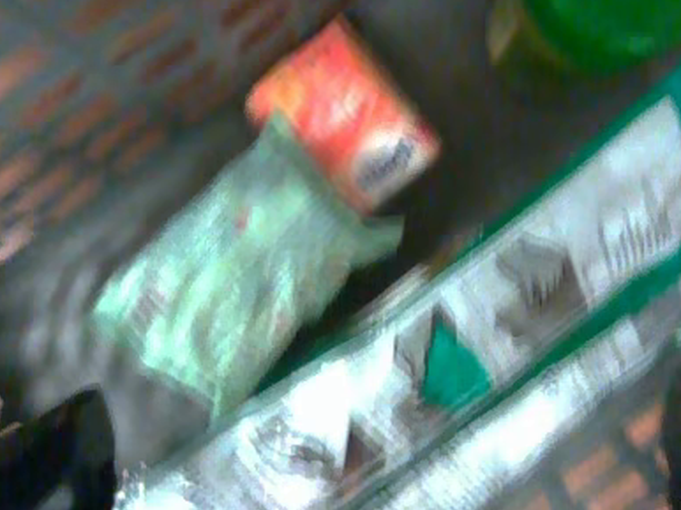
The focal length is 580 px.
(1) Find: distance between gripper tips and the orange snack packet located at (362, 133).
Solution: 0.170 m.
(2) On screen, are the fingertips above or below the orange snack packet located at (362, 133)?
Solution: Below.
